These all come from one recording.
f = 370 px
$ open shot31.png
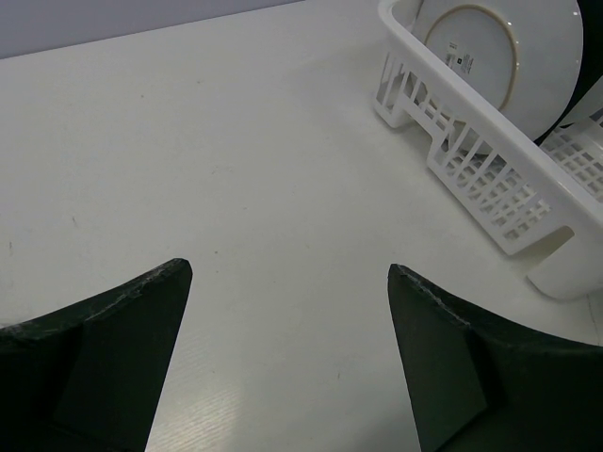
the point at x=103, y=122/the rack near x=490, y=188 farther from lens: point at x=103, y=122
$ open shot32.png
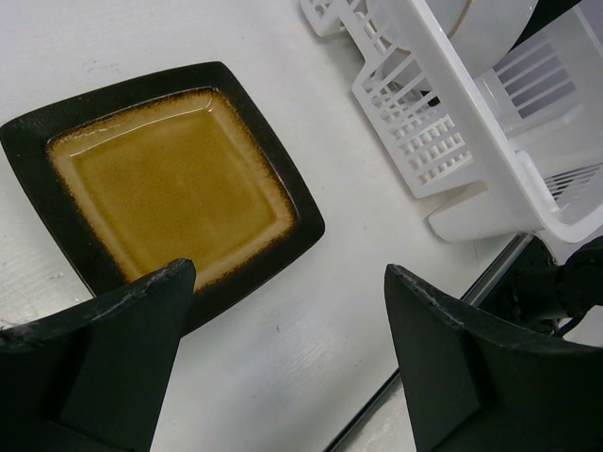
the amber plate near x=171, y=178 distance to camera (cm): 31.2
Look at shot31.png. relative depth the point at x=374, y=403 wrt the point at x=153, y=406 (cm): 22.0
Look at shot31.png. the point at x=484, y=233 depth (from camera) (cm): 44.4
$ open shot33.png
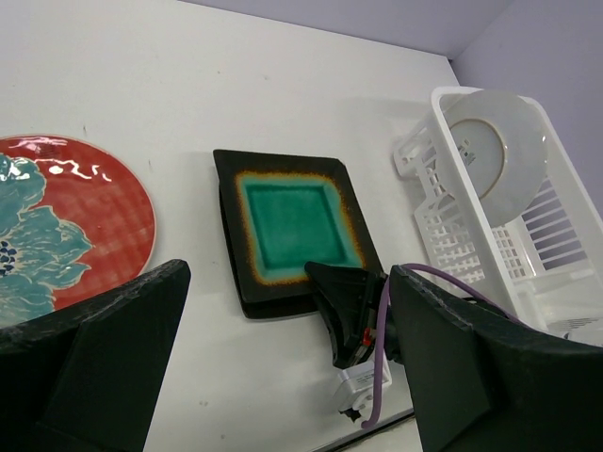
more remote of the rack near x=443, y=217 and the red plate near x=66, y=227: rack
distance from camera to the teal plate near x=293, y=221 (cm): 50.8
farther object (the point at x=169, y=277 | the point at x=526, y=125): point at x=526, y=125
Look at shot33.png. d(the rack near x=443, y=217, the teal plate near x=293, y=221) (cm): 23.9
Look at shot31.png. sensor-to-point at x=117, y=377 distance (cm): 9.4
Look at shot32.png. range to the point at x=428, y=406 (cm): 9.7
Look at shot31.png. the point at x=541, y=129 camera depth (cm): 38.1
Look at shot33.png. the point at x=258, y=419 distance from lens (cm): 41.5
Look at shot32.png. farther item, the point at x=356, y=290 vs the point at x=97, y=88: point at x=356, y=290
